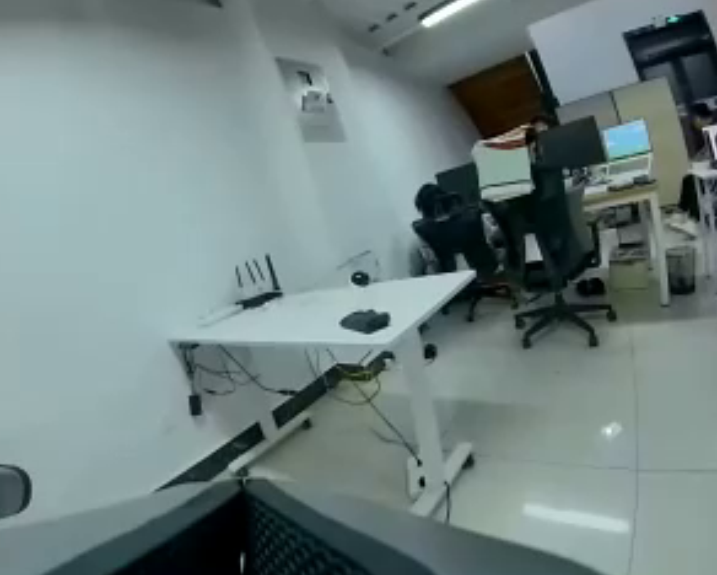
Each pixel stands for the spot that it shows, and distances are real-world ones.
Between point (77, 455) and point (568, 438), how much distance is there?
1.982 meters

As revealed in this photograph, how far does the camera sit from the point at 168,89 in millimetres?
1676

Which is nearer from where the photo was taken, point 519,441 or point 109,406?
point 109,406

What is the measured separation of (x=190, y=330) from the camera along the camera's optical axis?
1551mm

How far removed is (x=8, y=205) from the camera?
1023mm

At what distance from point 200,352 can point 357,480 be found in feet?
3.021

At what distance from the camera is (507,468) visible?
135.1 centimetres

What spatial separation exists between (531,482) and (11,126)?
2462 millimetres

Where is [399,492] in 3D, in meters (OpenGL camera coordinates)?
(0.186, -0.778, -1.352)

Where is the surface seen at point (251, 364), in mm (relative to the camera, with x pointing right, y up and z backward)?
(-546, -409, -1861)

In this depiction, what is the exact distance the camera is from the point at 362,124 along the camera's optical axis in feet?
9.087

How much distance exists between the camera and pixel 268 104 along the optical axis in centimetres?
214.1

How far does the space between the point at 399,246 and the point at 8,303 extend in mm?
2527

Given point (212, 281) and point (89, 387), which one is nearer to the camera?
point (89, 387)

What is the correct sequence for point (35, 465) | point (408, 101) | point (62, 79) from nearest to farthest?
point (35, 465)
point (62, 79)
point (408, 101)

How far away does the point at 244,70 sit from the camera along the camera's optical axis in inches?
84.22

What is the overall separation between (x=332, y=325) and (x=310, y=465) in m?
0.909

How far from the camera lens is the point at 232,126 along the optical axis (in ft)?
6.555

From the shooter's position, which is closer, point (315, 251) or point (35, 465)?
point (35, 465)

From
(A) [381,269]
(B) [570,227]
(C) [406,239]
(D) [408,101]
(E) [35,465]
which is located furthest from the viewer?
(D) [408,101]

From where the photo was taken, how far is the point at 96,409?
123.0 cm

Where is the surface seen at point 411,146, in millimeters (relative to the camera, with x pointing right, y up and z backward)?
(590, 1468, -3894)

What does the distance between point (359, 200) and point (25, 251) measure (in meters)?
2.033
